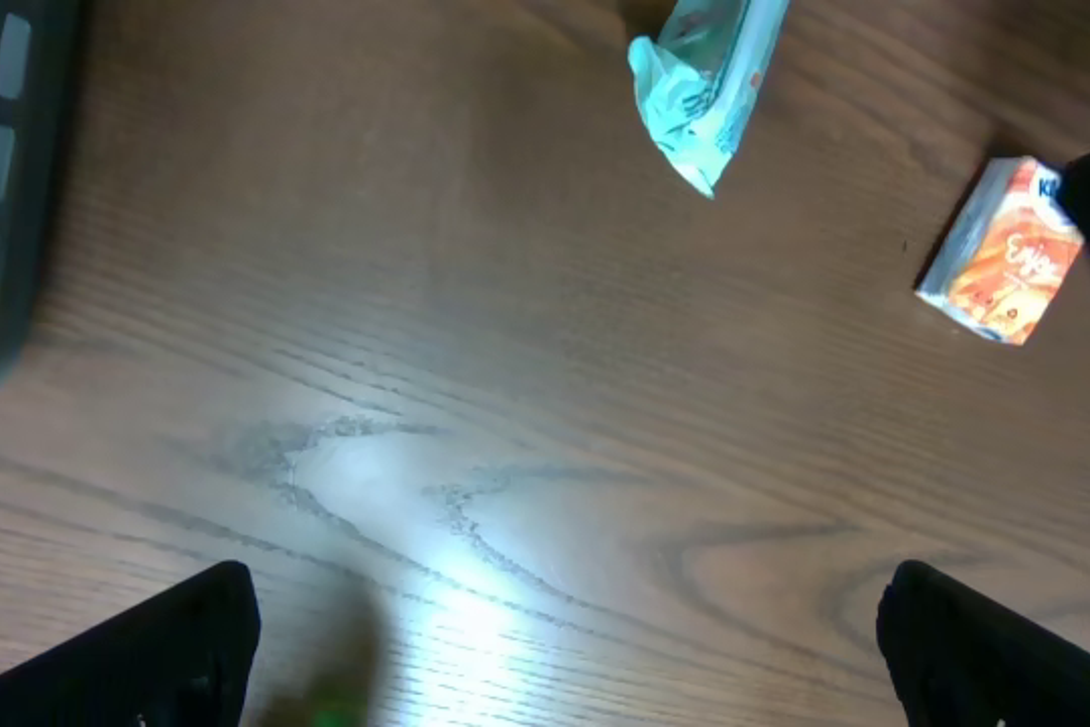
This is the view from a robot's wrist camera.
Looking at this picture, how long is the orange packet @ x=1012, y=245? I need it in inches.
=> 3.1 in
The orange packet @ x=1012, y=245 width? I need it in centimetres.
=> 5.6 cm
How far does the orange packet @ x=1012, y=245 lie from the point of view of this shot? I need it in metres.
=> 0.301 m
